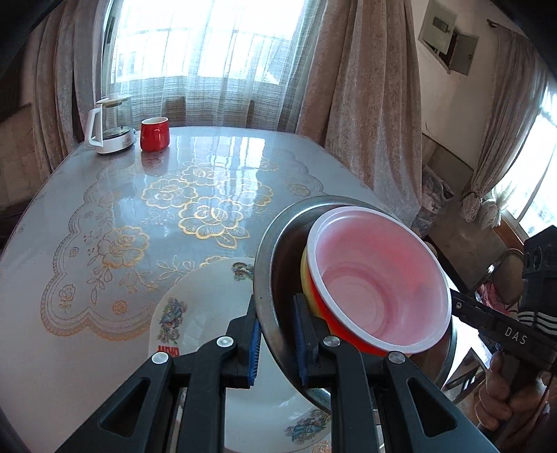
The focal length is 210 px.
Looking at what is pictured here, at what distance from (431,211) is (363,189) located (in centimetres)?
164.8

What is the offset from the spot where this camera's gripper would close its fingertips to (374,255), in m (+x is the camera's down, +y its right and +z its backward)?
(-0.024, 0.085, -0.041)

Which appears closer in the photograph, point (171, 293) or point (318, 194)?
point (171, 293)

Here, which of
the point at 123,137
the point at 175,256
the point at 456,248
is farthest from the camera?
the point at 456,248

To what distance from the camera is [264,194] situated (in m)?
0.443

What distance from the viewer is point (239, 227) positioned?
0.351m

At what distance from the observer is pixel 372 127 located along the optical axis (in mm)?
863

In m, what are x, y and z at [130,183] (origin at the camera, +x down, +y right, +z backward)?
(-0.130, -0.317, -0.372)

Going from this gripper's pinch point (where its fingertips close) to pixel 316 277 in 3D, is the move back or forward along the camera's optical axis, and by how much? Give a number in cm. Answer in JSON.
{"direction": "back", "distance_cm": 2.0}

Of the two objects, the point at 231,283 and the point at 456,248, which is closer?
the point at 231,283

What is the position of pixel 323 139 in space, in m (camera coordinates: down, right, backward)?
(-0.550, 0.250, -1.019)

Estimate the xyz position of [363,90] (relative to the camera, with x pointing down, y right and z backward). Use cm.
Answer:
(-71.8, 41.1, -75.5)

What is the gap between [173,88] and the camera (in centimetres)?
74.2

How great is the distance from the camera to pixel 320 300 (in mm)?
104

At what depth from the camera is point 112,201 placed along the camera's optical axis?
0.323m

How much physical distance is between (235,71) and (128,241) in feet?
3.160

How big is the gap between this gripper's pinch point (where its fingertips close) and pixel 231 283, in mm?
104

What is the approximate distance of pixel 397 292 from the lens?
0.519ft

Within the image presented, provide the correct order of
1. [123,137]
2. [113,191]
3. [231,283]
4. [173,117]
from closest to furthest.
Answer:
[231,283], [113,191], [123,137], [173,117]

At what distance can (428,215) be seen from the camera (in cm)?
169.4

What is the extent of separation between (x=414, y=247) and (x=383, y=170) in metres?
1.120

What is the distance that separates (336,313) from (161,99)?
112.4 centimetres

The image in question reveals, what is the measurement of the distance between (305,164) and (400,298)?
21.48 inches

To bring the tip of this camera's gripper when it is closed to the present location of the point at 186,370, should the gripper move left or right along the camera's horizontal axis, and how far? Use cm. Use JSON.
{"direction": "left", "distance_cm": 3.4}

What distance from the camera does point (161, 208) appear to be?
340 mm

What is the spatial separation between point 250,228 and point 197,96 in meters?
0.886
